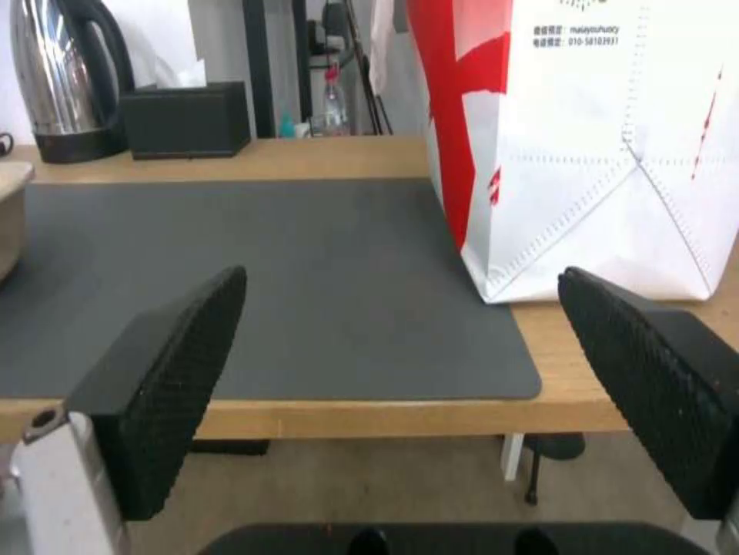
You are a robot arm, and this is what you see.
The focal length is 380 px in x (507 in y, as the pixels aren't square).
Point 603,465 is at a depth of 127.2 centimeters.
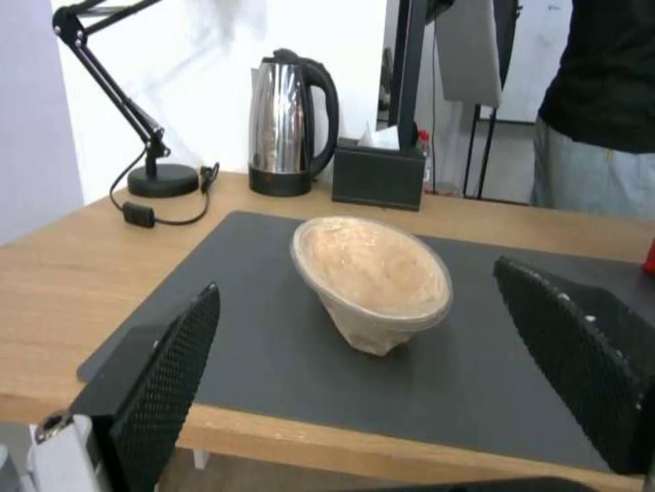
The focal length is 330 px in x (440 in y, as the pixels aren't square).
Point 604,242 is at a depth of 64.6 centimeters.
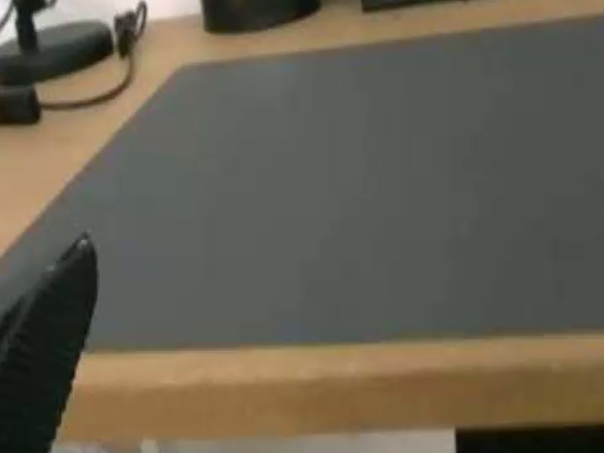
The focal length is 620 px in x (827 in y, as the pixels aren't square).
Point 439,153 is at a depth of 35.1 centimeters.
